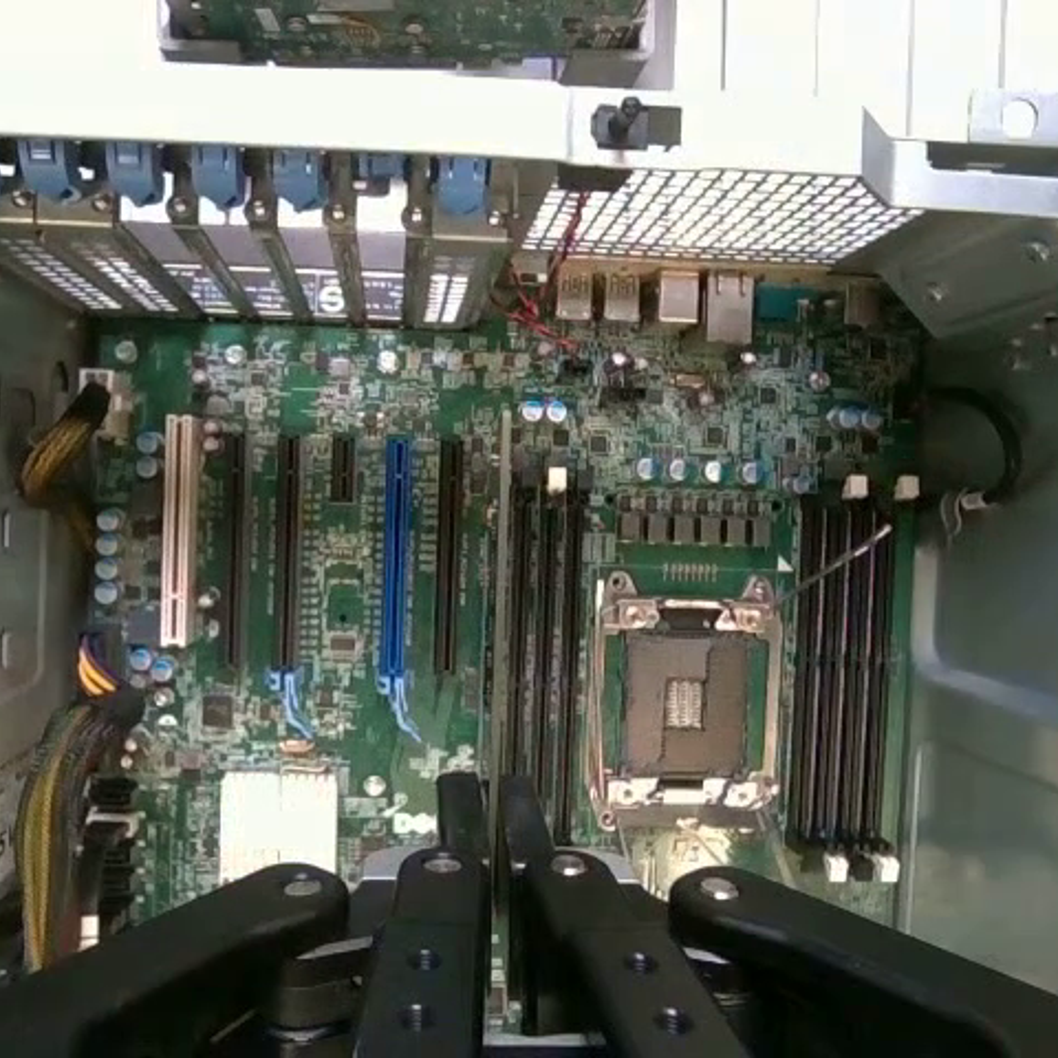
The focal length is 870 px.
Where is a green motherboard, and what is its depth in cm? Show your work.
Position in the image: (677, 450)
Opposite edges: (95, 603), (799, 603)
Size in pixels = 799 - 95 = 704 px
Actual size ~ 27.4 cm
Depth = focal length * actual size / size in pixels = 870 * 27.4 / 704 = 33.9 cm
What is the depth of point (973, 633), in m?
0.312
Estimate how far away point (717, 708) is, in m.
0.342
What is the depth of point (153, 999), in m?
0.081
